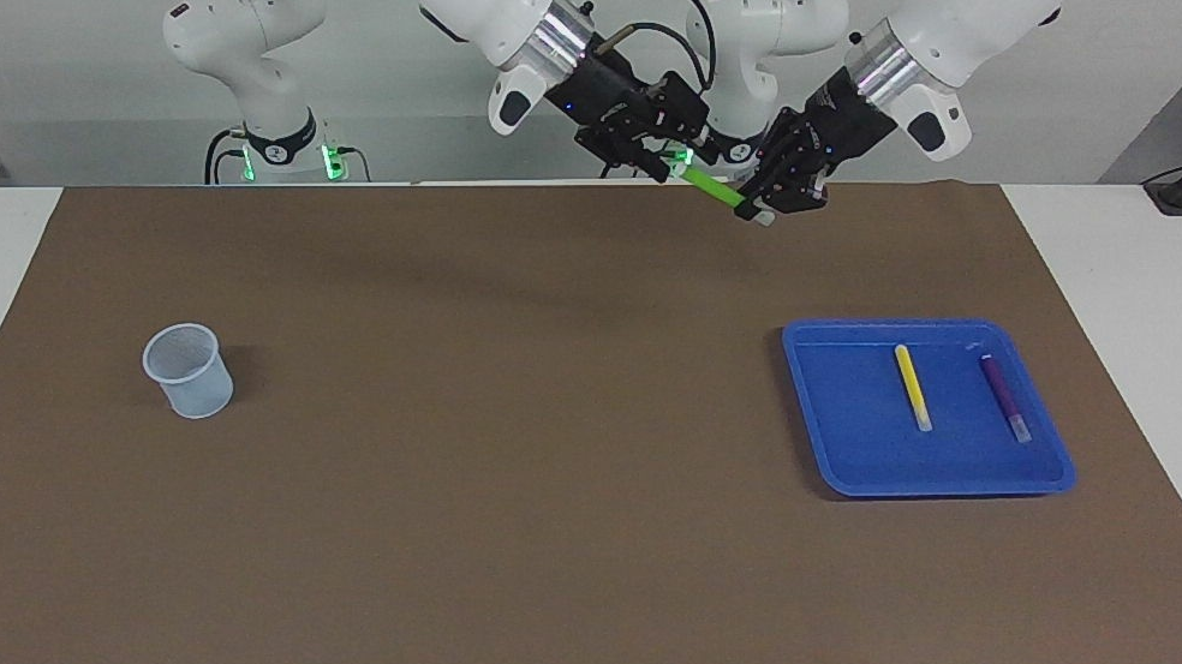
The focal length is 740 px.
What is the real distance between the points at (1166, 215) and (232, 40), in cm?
154.7
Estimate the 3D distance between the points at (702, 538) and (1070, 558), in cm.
44.4
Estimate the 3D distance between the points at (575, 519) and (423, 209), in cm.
56.9
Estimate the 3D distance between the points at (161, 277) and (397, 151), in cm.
99.7
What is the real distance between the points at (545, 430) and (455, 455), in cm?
12.3
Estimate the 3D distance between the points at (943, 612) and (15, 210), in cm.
143.2
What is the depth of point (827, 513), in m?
0.914
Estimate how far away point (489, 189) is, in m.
1.238
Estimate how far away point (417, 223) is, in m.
1.186
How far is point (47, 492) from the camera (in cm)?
91.4
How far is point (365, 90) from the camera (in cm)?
183.5
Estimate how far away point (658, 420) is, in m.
0.988
